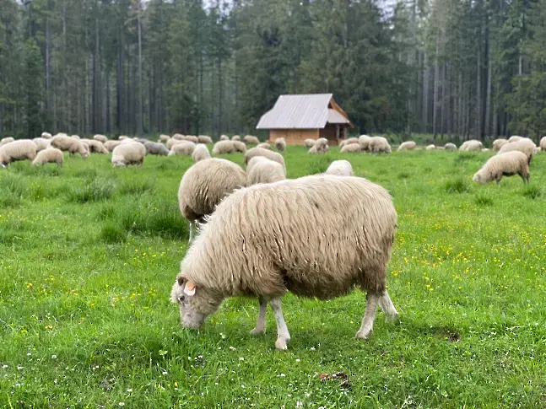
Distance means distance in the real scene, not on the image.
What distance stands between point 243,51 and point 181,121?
1074cm

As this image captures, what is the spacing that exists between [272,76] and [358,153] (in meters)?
26.3

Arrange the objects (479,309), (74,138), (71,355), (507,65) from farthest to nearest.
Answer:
(507,65) → (74,138) → (479,309) → (71,355)

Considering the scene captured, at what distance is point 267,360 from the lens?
13.9 ft

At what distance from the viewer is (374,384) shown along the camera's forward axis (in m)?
3.93

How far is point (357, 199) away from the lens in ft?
15.7

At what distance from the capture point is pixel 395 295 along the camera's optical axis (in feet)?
19.6

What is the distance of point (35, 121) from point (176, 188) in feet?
112

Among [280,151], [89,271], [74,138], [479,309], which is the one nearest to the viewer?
[479,309]

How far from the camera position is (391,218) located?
4.88 meters

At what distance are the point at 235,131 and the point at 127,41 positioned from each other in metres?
16.4

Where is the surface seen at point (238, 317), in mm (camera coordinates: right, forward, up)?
(-363, 5398, -1185)

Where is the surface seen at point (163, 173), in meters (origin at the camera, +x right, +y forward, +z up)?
(-3.58, 16.81, 1.02)

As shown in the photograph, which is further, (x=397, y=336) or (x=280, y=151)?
(x=280, y=151)

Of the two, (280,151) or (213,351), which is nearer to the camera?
(213,351)

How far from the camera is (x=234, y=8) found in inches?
2643

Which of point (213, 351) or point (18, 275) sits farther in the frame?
point (18, 275)

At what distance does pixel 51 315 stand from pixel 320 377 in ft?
9.04

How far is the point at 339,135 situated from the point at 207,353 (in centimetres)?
4120

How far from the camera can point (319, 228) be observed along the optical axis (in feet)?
15.0

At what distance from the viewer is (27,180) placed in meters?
13.0

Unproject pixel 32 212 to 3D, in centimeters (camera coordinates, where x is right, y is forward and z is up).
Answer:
(-455, 973, -14)

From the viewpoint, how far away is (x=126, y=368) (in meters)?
4.01
